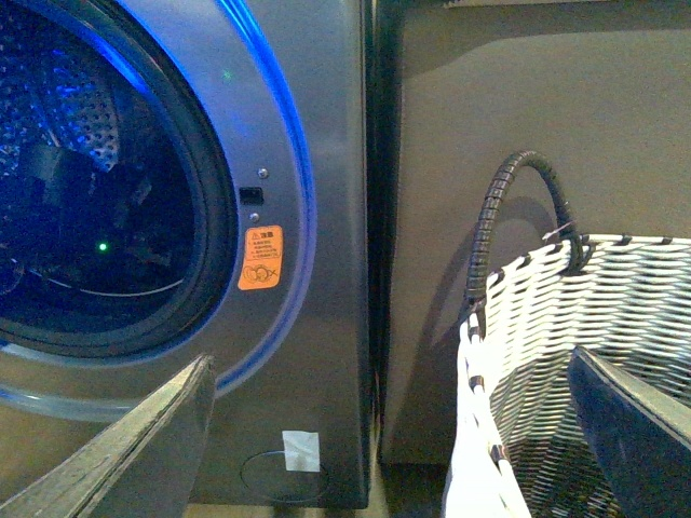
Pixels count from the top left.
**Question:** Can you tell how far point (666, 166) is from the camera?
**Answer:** 0.313m

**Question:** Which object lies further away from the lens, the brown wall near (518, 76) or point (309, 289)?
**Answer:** Point (309, 289)

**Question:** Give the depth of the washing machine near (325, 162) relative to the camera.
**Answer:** 0.309m

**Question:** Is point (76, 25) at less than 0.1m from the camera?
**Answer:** No

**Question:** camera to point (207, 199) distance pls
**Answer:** 0.336m

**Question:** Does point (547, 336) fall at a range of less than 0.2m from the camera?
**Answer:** No

